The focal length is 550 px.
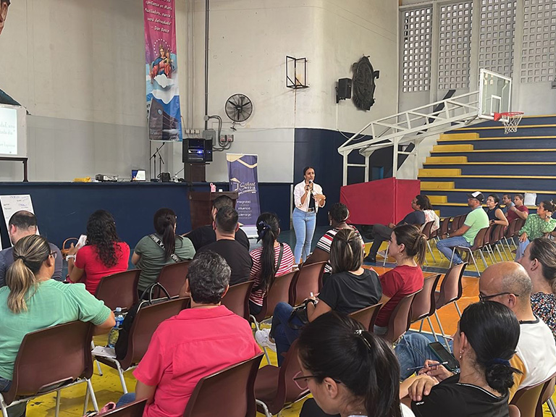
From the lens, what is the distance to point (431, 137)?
15.5m

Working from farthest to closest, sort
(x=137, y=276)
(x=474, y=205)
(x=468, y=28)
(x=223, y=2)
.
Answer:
1. (x=468, y=28)
2. (x=223, y=2)
3. (x=474, y=205)
4. (x=137, y=276)

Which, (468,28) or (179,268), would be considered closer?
(179,268)

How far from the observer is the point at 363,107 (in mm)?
14692

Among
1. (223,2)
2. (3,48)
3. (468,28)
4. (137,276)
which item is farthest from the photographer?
(468,28)

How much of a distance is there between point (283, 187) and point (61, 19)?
19.0 ft

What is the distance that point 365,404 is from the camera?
145 cm

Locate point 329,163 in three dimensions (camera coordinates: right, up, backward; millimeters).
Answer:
(1268, 1105, -13661)

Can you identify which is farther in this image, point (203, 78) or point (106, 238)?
point (203, 78)

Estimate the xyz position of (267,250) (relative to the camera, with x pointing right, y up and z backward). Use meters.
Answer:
(-0.08, -0.32, -4.22)

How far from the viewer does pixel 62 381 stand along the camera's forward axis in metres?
2.77

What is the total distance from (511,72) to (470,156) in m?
3.08

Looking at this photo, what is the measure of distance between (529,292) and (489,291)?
17cm

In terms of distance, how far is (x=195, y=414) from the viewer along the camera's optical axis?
6.63ft

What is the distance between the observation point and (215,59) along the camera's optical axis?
13.5m

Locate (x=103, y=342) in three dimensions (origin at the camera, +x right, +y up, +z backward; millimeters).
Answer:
(-1448, -1118, -4609)

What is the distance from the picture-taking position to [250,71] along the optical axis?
13.2m

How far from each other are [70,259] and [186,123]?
9.65 meters

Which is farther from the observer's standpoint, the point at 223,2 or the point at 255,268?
the point at 223,2

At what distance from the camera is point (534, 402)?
2.13 metres

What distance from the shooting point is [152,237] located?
4552mm

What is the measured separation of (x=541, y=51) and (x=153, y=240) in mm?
14174

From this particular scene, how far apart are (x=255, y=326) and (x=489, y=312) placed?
8.47 feet
